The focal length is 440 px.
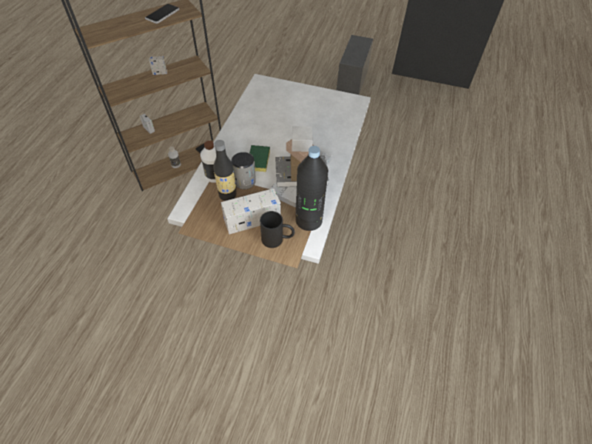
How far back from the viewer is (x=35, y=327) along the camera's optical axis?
6.693 ft

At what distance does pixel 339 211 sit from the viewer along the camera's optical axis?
8.162 feet

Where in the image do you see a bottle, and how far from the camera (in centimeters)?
[223, 173], 134.7 centimeters

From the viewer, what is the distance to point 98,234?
235.6 cm

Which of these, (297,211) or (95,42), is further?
(95,42)

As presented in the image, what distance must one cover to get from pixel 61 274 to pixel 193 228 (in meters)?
1.212

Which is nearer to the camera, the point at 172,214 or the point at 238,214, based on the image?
the point at 238,214

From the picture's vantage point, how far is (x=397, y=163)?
272.0 centimetres

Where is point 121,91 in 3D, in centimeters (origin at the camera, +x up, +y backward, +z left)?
(63.4, -213.1, 84.6)

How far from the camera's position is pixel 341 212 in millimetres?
2485

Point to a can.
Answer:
(243, 170)

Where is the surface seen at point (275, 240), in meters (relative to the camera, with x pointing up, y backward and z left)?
(-0.057, -1.319, 0.061)

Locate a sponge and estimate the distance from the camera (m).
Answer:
[260,157], 1.546 m

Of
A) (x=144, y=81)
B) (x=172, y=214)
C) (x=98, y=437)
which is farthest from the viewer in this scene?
(x=144, y=81)

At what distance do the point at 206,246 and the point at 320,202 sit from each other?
3.910ft

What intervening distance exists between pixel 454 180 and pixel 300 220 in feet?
5.287

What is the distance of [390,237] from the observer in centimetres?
238.5

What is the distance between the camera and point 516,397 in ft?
6.223

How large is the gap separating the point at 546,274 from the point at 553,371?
52.3cm

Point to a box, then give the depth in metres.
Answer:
(302,138), 1.340 metres

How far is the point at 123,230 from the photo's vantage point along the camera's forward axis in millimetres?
2377
